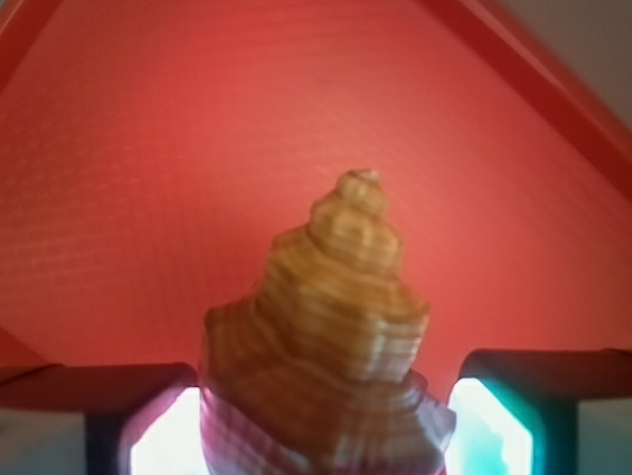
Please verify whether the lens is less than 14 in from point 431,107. yes
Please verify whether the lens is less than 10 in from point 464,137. yes
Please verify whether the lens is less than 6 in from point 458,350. no
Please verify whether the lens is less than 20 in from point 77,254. yes
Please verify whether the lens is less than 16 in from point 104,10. yes
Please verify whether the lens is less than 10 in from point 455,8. yes
